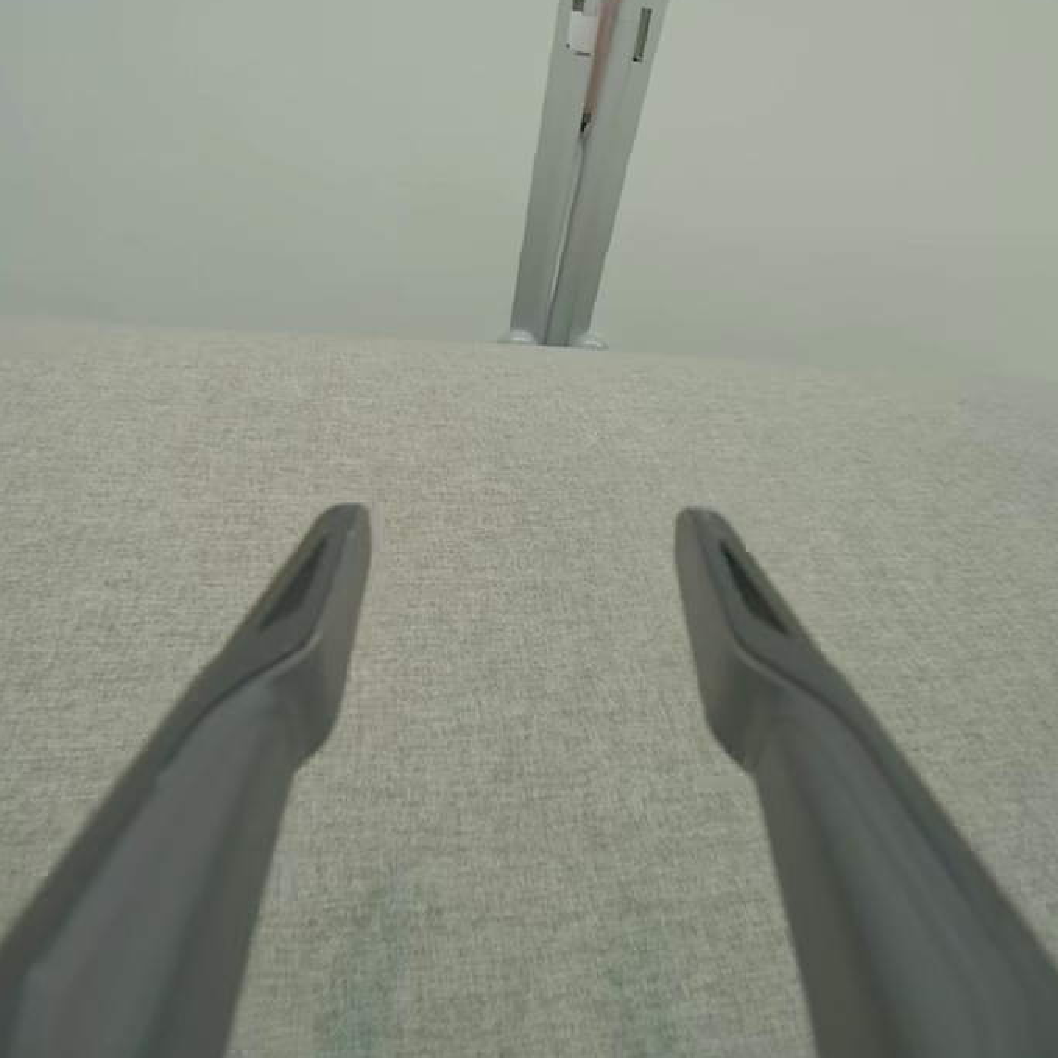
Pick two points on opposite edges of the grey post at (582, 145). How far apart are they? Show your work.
Physical size ≈ 7.7 cm
Edge pixels: (538, 137), (632, 154)
Size in the image = √((632 − 538)² + (154 − 137)²) = 96 px
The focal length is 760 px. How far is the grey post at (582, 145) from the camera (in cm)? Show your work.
Distance from the camera = focal length × physical size ÷ size in the image = 760 × 7.7 ÷ 96 = 61.0 cm
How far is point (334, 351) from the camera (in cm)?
34.7
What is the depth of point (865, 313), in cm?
72.5
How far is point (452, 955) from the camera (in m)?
0.14
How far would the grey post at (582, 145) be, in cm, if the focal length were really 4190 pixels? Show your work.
Distance from the camera = focal length × physical size ÷ size in the image = 4190 × 7.7 ÷ 96 = 336.1 cm
